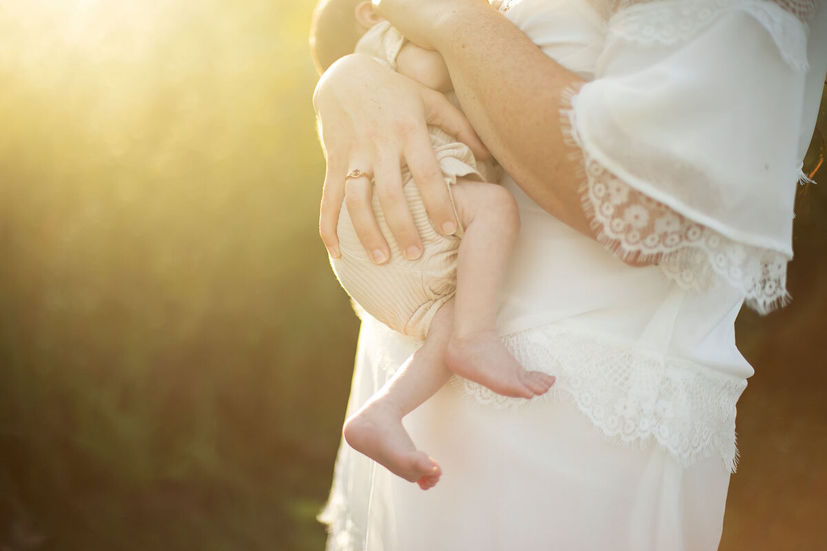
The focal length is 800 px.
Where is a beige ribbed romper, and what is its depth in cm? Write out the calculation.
Pixel: (437, 263)
Opposite edges: (402, 37), (402, 332)
Apparent span = 332 - 37 = 295 px
Actual span ≈ 23.0 cm
Depth = focal length * actual span / apparent span = 800 * 23.0 / 295 = 62.4 cm
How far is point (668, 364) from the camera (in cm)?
55.0
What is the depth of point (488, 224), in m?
0.588
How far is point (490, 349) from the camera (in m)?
0.561
